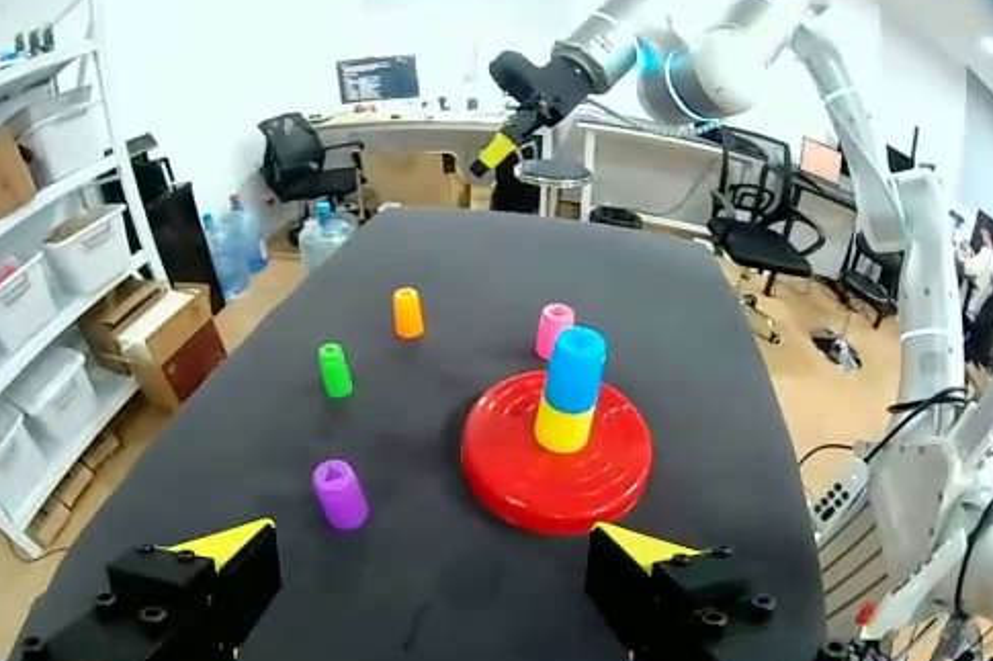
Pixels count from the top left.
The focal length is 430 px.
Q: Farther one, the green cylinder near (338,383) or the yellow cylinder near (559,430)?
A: the green cylinder
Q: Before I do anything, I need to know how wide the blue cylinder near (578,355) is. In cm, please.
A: 4.3 cm
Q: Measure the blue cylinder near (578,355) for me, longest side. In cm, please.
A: 6.6 cm
